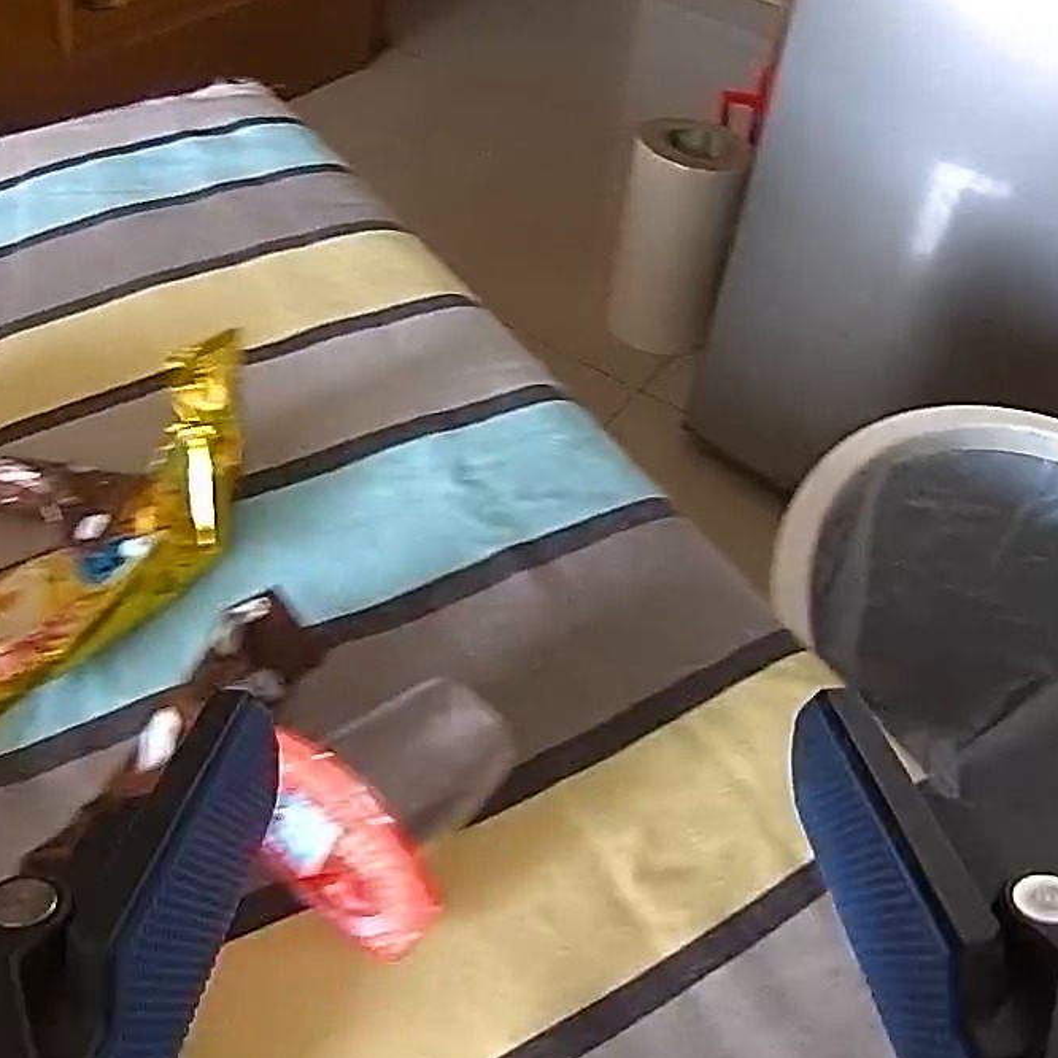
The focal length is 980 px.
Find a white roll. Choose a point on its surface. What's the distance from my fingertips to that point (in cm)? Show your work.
Where the fingertips would meet: pixel (540, 703), depth ≈ 13.1 cm
White roll: pixel (682, 229), depth ≈ 102.5 cm
Ahead = object depth - fingertip depth = 102.5 - 13.1 = 89.4 cm
Right of the fingertips ≈ 15.1 cm
Down from the fingertips ≈ -27.1 cm
Straight-line distance = √(ahead² + right² + down²) = √(89.4² + 15.1² + (-27.1)²) = 94.6 cm
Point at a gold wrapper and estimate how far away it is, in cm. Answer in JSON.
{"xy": [200, 451], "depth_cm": 22.0}
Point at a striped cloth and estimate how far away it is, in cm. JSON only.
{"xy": [555, 1055], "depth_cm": 15.5}
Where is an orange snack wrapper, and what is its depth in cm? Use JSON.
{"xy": [15, 634], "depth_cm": 18.4}
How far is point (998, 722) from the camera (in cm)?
43.4
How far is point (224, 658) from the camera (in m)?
0.187
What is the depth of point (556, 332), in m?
1.161
